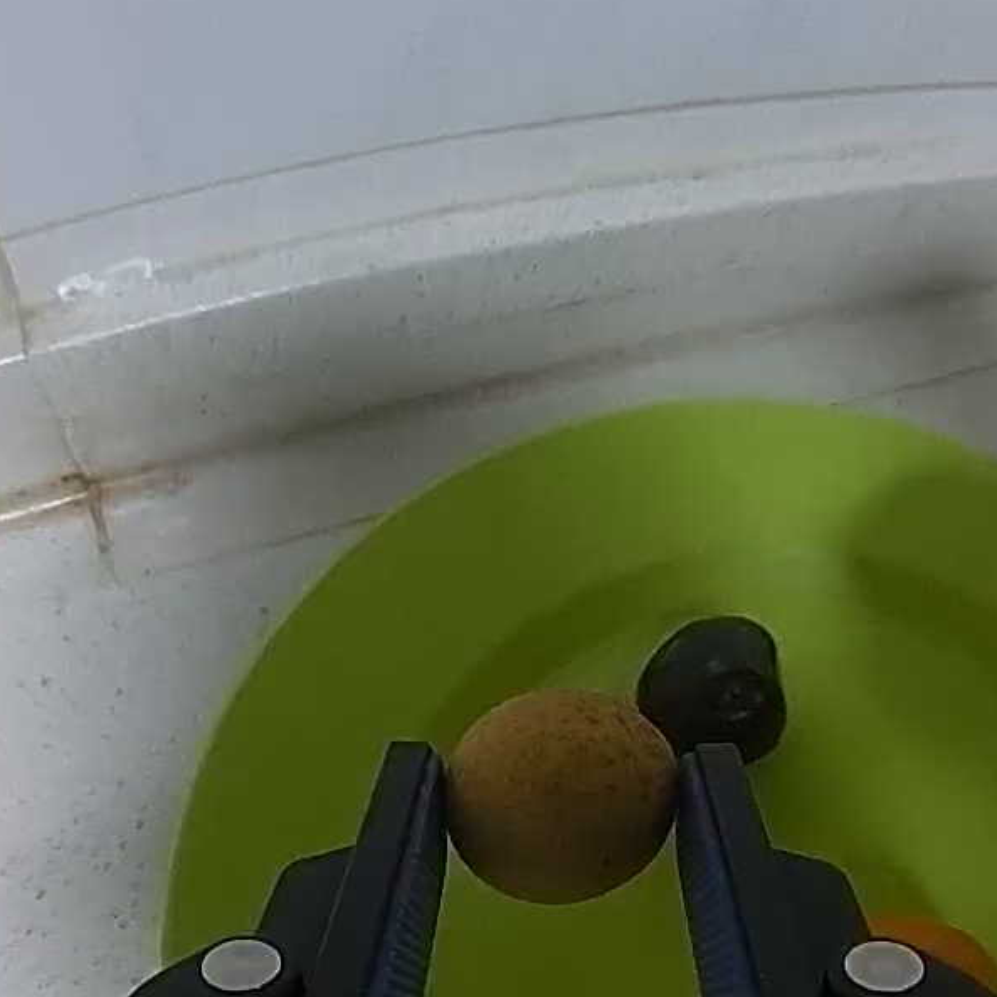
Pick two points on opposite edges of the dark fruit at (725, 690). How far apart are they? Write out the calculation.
Actual size: about 2.5 cm
Edges: (636, 690), (782, 690)
Size in pixels = 782 - 636 = 146 px
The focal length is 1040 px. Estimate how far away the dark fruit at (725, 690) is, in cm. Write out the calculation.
Distance from the camera = focal length * actual size / size in pixels = 1040 * 2.5 / 146 = 17.8 cm
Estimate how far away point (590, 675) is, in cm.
19.4
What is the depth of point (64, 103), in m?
0.163
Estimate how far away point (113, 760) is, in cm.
18.3
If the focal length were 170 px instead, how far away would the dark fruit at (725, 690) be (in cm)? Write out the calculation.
Distance from the camera = focal length * actual size / size in pixels = 170 * 2.5 / 146 = 2.9 cm
